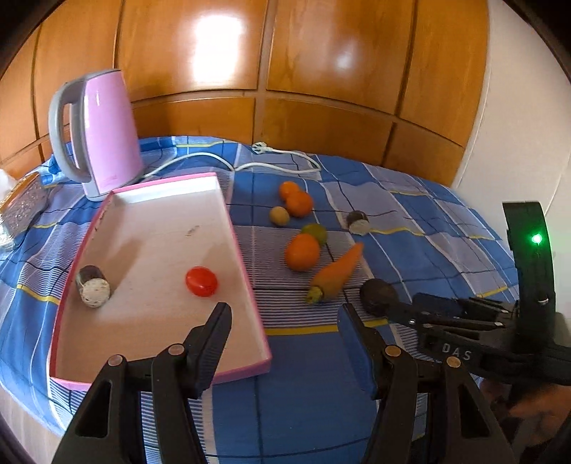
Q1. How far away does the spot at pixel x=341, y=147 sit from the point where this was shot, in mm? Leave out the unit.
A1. 552

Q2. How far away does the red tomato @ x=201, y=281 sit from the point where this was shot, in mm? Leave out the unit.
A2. 177

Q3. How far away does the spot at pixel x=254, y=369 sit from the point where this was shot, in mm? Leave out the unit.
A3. 127

